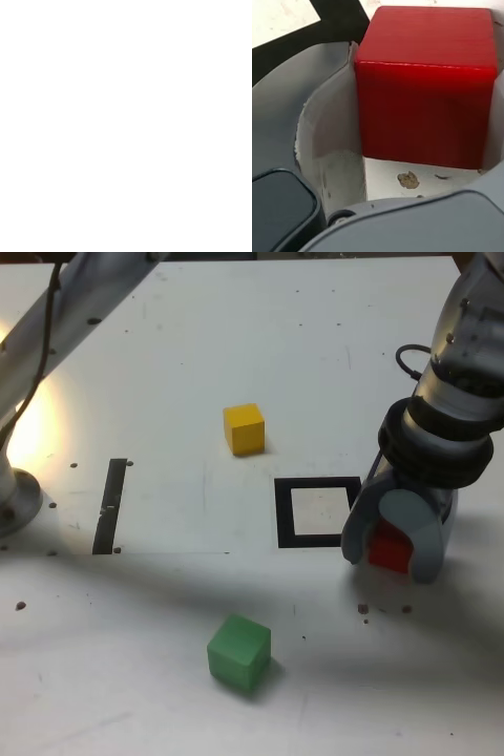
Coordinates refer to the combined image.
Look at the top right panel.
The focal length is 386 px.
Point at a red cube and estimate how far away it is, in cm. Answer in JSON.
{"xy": [426, 103], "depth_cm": 11.2}
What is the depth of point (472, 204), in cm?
6.1
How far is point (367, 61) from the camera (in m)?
0.110
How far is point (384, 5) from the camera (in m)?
0.143
